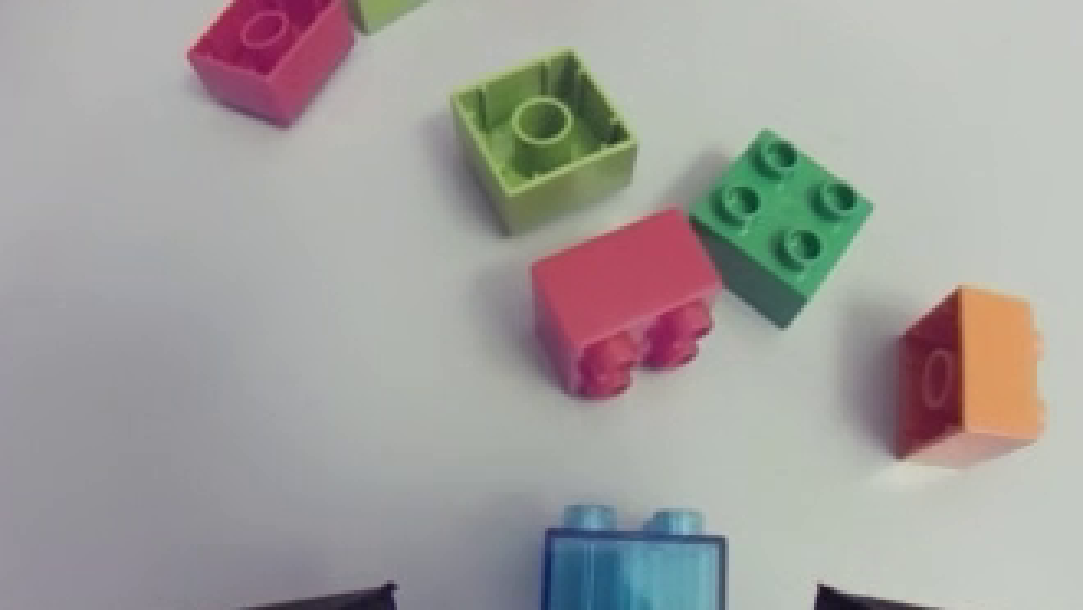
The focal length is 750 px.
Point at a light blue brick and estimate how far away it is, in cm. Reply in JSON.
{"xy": [641, 582], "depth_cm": 12.5}
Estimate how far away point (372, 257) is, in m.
0.168
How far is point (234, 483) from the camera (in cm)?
15.3
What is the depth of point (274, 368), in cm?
16.0
